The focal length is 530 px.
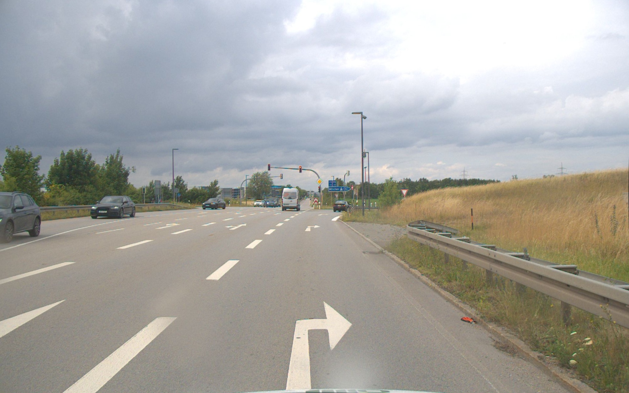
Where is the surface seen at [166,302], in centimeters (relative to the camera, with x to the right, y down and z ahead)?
(-231, 157, 800)

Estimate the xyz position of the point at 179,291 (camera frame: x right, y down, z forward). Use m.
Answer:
(-2.33, 1.57, 8.80)

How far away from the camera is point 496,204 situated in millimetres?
33673

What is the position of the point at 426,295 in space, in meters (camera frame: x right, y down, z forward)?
(1.76, 1.61, 8.71)

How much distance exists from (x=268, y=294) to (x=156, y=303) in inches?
69.7

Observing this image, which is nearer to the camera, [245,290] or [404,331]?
[404,331]

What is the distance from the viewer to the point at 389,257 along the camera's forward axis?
45.8ft

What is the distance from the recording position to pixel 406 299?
8.39 m

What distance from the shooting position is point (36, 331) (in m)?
6.20

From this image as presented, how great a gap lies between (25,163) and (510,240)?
1506 inches

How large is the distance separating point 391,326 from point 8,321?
15.7ft

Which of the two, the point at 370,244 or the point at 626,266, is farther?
the point at 370,244

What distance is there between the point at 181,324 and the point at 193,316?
0.58 meters

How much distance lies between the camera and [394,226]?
2878 centimetres

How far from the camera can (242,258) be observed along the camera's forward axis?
13.8 metres

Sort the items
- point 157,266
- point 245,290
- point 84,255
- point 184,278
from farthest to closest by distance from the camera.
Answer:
point 84,255
point 157,266
point 184,278
point 245,290

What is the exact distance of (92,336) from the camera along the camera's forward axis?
5959 millimetres

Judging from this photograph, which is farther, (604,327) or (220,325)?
(220,325)

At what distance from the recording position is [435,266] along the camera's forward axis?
11182 millimetres

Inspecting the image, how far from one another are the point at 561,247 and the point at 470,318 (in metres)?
6.41

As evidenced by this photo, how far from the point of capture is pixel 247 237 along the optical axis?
21263 mm

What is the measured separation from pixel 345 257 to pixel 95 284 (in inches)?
270

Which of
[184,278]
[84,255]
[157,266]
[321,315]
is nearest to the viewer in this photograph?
[321,315]
